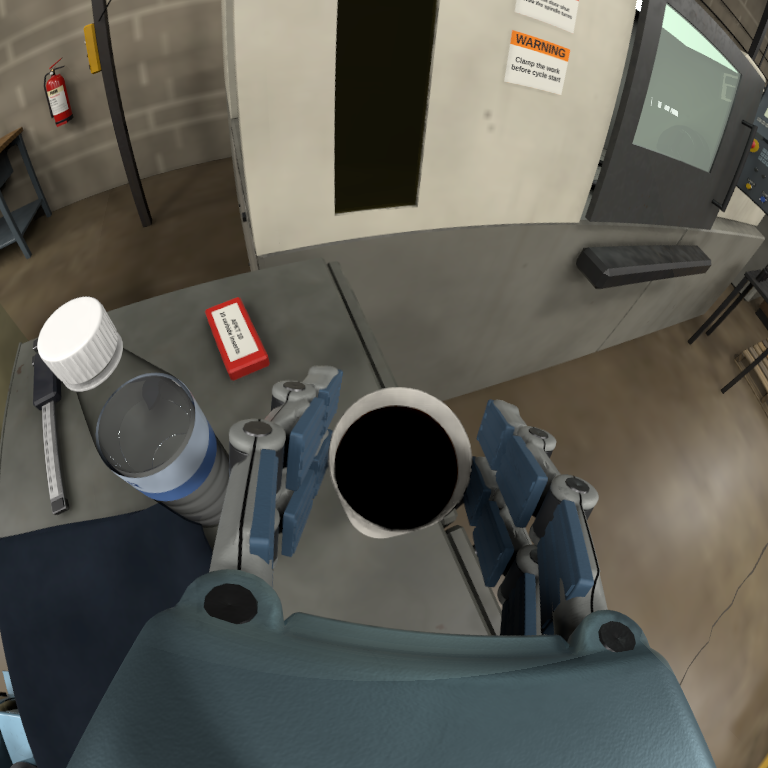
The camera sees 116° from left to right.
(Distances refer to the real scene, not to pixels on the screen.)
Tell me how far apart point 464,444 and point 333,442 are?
0.059 m

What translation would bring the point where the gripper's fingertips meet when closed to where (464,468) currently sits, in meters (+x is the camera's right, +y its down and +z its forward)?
(0.028, 0.010, 0.019)

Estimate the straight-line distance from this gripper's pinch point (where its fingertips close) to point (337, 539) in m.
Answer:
0.158

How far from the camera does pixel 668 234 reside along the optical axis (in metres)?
1.026

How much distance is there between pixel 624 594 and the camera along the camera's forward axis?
1133mm

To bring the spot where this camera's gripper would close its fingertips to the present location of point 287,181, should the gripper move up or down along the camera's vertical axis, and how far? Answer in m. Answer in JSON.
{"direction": "up", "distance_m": 0.348}

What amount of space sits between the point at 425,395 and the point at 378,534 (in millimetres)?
71

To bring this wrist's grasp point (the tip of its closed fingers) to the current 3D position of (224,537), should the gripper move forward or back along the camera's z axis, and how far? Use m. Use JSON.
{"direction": "back", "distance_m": 0.084}

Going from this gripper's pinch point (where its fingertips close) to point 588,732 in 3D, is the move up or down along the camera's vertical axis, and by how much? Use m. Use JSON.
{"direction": "down", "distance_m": 0.016}

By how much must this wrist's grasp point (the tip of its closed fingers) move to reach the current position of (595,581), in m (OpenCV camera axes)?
(0.035, 0.013, -0.083)

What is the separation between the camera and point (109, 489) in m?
0.258

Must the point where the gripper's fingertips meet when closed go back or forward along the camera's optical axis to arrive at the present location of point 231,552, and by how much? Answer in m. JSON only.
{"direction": "back", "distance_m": 0.087}

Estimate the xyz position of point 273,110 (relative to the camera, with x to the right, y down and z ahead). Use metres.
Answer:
(-0.160, -0.395, 0.431)

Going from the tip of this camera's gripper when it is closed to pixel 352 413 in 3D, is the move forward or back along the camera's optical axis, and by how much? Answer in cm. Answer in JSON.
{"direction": "forward", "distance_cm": 2.7}

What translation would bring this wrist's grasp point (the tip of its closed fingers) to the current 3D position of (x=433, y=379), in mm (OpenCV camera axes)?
(158, -43, 1117)

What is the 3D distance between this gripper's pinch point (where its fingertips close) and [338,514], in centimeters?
15.8

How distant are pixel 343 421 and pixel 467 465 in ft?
0.192

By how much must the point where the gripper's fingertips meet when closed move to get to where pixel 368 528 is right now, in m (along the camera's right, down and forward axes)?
(-0.015, 0.036, 0.013)

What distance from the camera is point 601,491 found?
137.5cm

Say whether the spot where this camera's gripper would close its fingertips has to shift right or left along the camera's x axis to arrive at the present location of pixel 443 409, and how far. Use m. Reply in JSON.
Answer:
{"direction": "right", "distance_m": 0.020}
